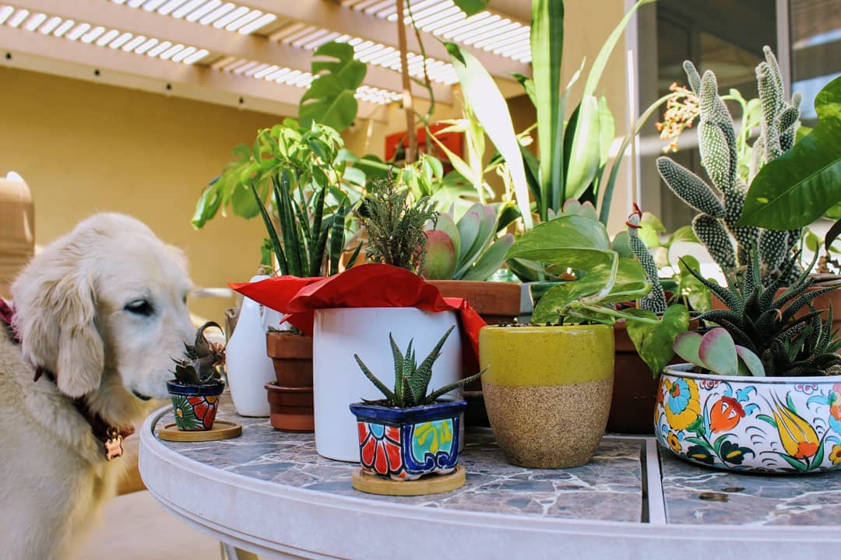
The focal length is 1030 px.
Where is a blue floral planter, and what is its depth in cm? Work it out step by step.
Position in the image: (409, 439)
Opposite edges: (359, 442), (459, 435)
Size in the image = √((459 - 359)² + (442 - 435)²) = 100 px
Physical size ≈ 8.4 cm
Distance from the camera = focal length × physical size / size in the image = 1030 × 8.4 / 100 = 86.5 cm
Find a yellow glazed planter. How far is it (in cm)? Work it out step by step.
Position in the image: (547, 390)
Opposite edges: (543, 327), (554, 467)
Size in the image = √((554 - 543)² + (467 - 327)²) = 140 px
Physical size ≈ 12.9 cm
Distance from the camera = focal length × physical size / size in the image = 1030 × 12.9 / 140 = 94.9 cm
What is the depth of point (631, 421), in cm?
115.1
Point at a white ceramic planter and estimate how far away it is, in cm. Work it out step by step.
Position in the image: (377, 358)
Opposite edges: (314, 413), (454, 313)
Size in the image = √((454 - 314)² + (413 - 313)²) = 172 px
Physical size ≈ 16.7 cm
Distance from the camera = focal length × physical size / size in the image = 1030 × 16.7 / 172 = 100.0 cm
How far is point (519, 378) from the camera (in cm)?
93.5
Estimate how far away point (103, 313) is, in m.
1.62
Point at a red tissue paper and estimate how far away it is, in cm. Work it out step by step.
Position in the image: (359, 295)
Opposite edges: (230, 285), (477, 313)
Size in the image = √((477 - 230)² + (313 - 285)²) = 249 px
Physical size ≈ 23.8 cm
Distance from the camera = focal length × physical size / size in the image = 1030 × 23.8 / 249 = 98.4 cm
